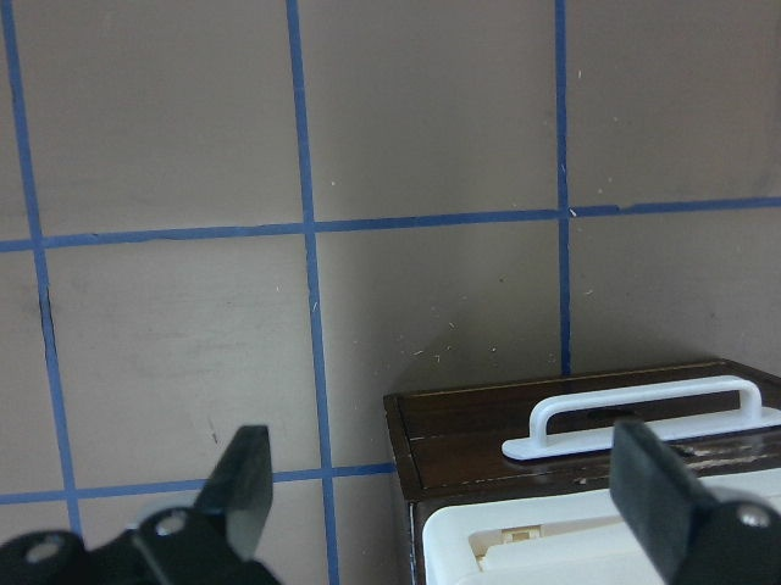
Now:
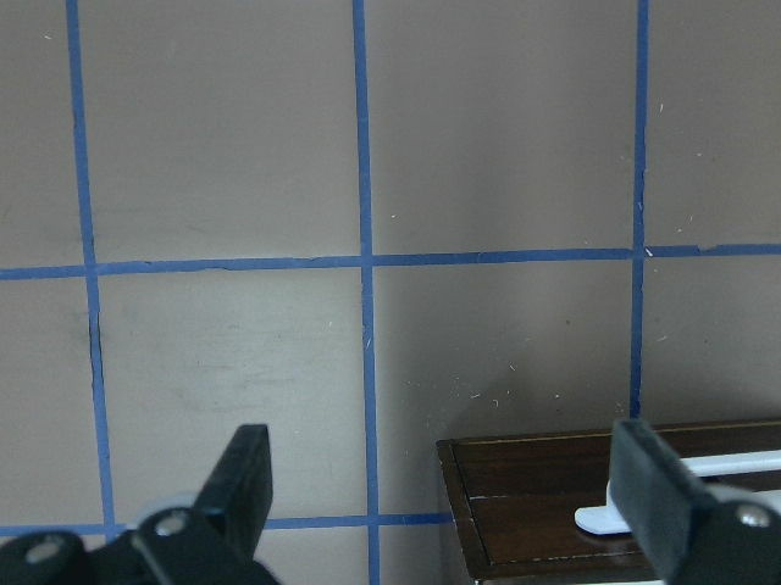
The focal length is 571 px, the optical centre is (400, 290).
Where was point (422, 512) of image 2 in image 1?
[372, 463]
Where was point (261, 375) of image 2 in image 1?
[212, 341]
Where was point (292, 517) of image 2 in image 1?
hidden
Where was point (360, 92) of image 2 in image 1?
[297, 64]
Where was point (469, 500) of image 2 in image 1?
[409, 440]
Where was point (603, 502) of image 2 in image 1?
[527, 434]
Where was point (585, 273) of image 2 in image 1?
[515, 233]
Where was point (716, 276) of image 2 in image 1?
[635, 232]
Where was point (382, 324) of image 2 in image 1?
[327, 287]
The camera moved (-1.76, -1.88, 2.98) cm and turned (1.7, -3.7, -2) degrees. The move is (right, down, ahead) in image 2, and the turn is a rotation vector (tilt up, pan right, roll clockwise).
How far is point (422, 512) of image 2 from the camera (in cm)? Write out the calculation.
Same point in image 1: (372, 463)
Lens distortion: small
Without the rotation = (372, 463) rotated by (-1.7, 3.7, 2) degrees = (402, 481)
Disparity in y = 481 - 512 = -31 px
Pixels from centre = 481 - 290 = 191 px
Depth = (focal length × move down - pixels from centre × move ahead) / disparity = (571 × (-1.88) - 191 × 2.98) / (-31) = (-1073.48 - 569.18) / (-31) = -1642.66 / (-31) = 53.0 cm
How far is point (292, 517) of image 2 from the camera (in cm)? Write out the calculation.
Same point in image 1: hidden, so can't triangulate
Depth ≈ 52.0 cm
